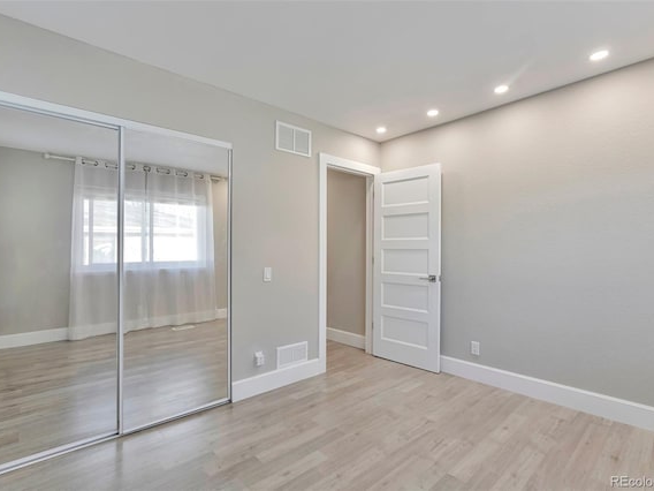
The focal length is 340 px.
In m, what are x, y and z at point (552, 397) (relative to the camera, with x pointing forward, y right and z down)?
(3.04, 1.98, 1.34)

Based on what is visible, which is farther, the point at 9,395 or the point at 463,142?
the point at 463,142

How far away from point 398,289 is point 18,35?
390 cm

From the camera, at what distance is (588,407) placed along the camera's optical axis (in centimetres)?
285

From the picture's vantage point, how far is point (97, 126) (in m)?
2.37

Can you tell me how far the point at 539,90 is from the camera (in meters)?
3.07

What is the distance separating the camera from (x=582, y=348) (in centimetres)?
291

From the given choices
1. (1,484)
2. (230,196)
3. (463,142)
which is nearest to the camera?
(1,484)

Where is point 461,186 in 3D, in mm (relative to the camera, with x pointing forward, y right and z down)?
(3709, 1448, -643)

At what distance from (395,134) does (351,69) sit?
163 centimetres

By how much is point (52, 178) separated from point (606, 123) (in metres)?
4.29

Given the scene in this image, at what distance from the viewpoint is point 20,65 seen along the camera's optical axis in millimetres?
2040

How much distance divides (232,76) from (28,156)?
157cm

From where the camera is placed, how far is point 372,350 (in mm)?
4369

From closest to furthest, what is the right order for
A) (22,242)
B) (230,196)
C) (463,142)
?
(22,242)
(230,196)
(463,142)

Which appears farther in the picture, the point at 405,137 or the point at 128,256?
the point at 405,137

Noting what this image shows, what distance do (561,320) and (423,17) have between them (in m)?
2.68

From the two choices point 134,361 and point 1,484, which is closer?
point 1,484

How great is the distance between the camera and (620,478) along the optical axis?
2.05m

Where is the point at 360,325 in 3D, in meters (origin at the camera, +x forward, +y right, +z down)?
(4.75, 0.47, 1.12)

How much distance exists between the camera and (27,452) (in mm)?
2093

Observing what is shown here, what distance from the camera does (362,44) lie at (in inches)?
91.7

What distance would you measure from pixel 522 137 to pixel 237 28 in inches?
106
